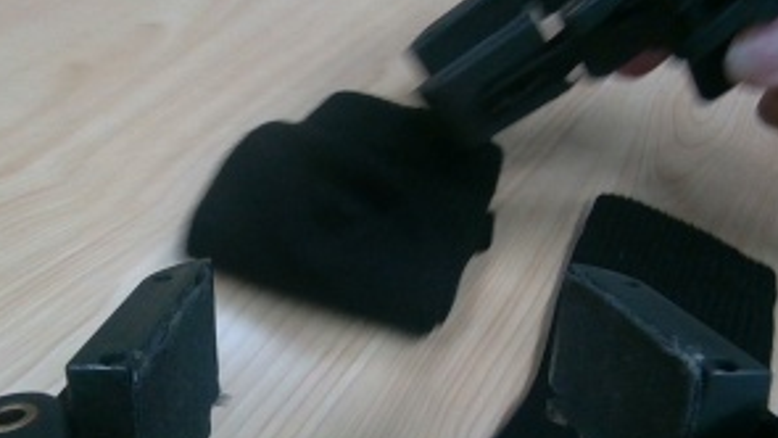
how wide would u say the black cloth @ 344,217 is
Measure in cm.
9.9 centimetres
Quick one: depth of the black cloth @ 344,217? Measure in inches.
7.7 inches
